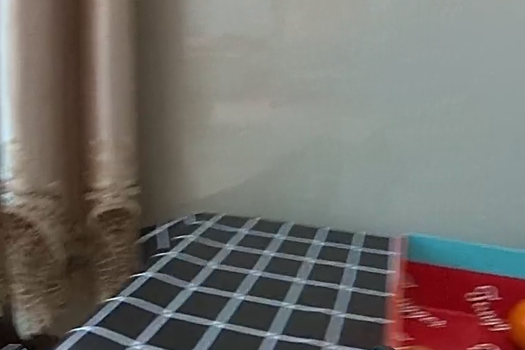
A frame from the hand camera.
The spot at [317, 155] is 7.0 cm above the table.
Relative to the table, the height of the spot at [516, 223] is 2.2 cm.
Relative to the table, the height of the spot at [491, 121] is 13.2 cm.
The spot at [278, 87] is 14.5 cm above the table.
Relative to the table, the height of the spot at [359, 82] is 15.7 cm.
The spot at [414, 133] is 10.7 cm above the table.
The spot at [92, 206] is 0.0 cm above the table.
